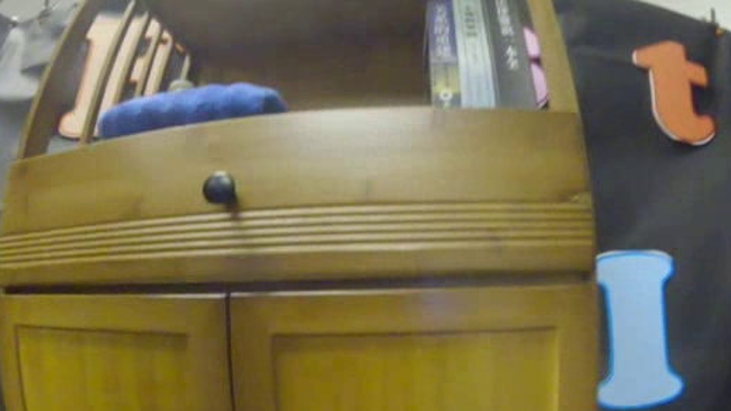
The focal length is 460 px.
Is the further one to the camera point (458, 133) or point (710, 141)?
point (710, 141)

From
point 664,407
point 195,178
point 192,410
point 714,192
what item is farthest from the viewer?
point 714,192

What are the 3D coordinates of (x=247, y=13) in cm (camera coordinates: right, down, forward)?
(-23.7, -44.0, 81.1)

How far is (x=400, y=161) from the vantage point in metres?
0.337

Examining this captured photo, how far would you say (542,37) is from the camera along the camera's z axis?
42.0 cm

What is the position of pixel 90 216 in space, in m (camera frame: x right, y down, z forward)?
(-0.238, -0.002, 0.345)

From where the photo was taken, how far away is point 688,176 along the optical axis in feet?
2.452

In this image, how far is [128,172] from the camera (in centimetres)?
35.8

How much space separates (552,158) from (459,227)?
0.100m

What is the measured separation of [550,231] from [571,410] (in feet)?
0.489

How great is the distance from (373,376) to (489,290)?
0.106 metres

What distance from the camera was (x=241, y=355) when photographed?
0.986 ft

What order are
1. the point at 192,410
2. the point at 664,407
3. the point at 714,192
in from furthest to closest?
the point at 714,192
the point at 664,407
the point at 192,410

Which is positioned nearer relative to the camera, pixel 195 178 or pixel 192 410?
pixel 192 410

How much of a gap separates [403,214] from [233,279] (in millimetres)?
132

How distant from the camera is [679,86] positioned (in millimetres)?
834

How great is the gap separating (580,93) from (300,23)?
0.588 metres

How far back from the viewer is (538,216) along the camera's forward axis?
30.9 cm

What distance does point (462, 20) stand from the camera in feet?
1.831

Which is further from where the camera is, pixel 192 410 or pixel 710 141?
pixel 710 141

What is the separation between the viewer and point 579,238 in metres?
0.299

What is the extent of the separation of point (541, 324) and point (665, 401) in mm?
608

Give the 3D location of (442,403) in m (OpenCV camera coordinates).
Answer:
(0.052, 0.154, 0.282)
